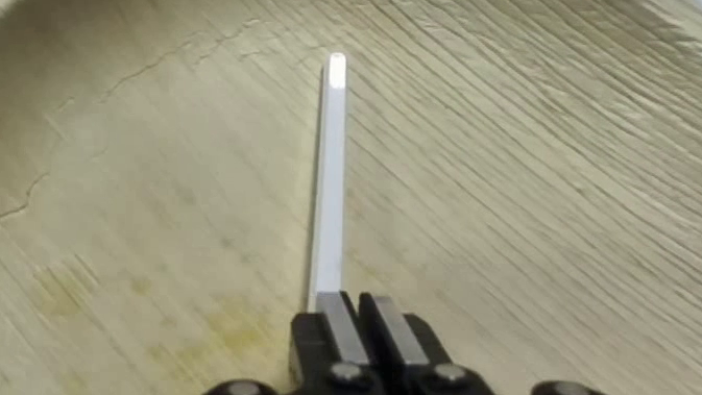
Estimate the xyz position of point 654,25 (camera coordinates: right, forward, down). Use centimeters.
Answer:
(7.2, 20.3, -4.1)

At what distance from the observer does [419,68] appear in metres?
0.208

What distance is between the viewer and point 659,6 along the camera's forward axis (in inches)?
7.96

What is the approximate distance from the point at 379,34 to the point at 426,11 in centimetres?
1.3

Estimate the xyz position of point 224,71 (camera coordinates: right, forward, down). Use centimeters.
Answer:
(-3.3, 20.0, -3.3)

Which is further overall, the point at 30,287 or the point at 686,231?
the point at 686,231

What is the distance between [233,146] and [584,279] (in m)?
0.095

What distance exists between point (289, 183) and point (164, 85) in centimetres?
4.1

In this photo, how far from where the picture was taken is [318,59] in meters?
0.204

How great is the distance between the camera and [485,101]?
0.208 m

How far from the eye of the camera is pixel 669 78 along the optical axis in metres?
0.205

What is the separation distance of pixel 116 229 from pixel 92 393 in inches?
1.66

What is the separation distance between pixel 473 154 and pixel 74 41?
10.5 centimetres

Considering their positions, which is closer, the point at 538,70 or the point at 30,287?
the point at 30,287

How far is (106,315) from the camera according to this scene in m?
0.186

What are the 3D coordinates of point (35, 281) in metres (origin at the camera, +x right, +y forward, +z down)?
(-0.079, 0.183, 0.021)

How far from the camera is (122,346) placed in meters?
0.186

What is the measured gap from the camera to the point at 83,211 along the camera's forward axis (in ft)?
0.618

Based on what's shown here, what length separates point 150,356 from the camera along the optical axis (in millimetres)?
187
